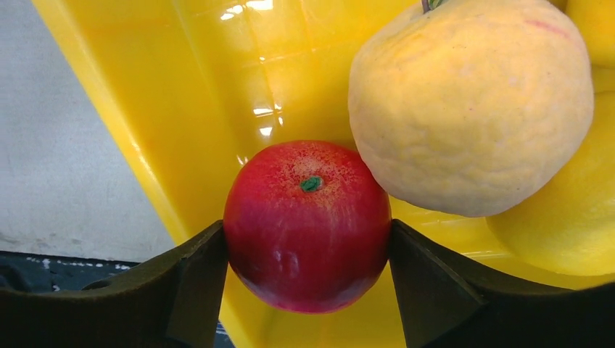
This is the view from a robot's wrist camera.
| the spot at column 492, row 301 distance to camera | 6 centimeters |
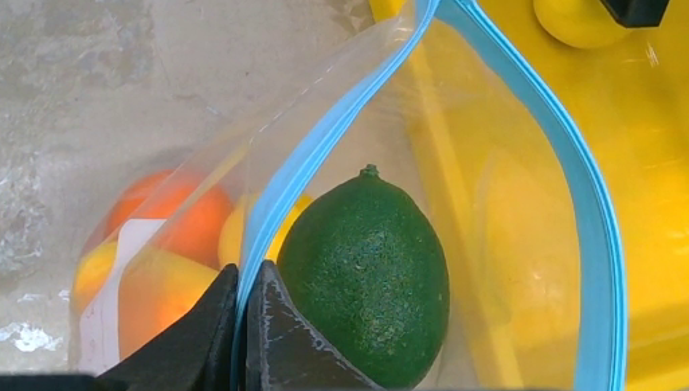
| the spot at column 614, row 372 distance to camera | 17 centimeters |
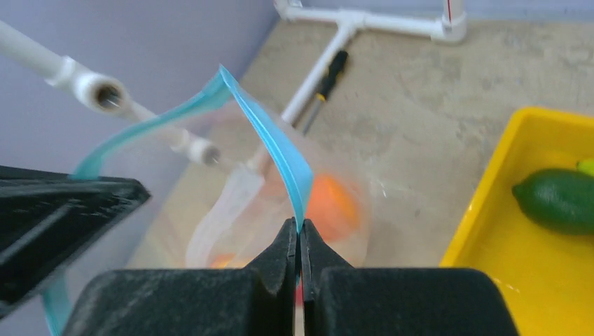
| the spot at column 500, row 215 distance to camera | 36 centimeters |
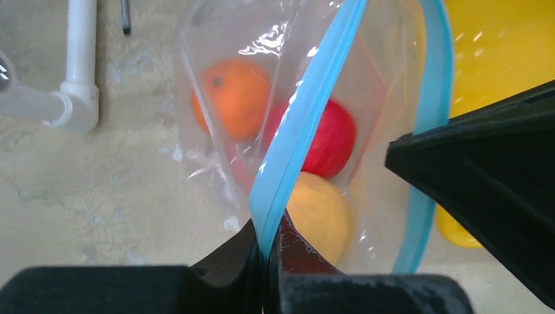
| the spot at column 235, row 41 distance to camera | 33 centimeters |
